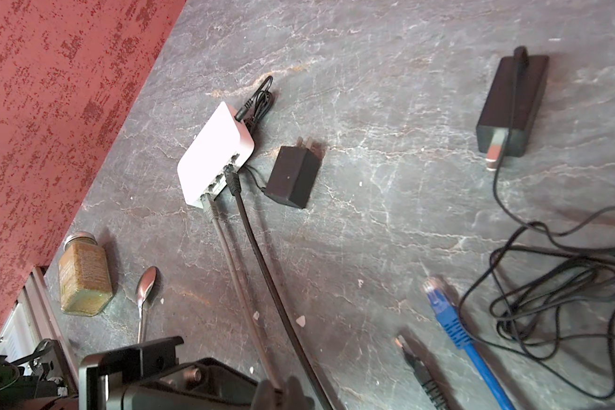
### Could you tell me how far to the left or right the white switch seen at (213, 152) is from the fingers?
A. right: 6.4 cm B. left: 6.4 cm
B

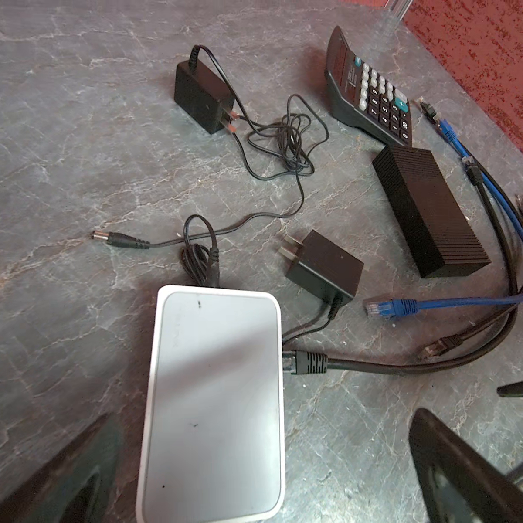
### Could you tell me how far to the left or right the black calculator is from the fingers?
A. left: 13.8 cm B. right: 13.8 cm
B

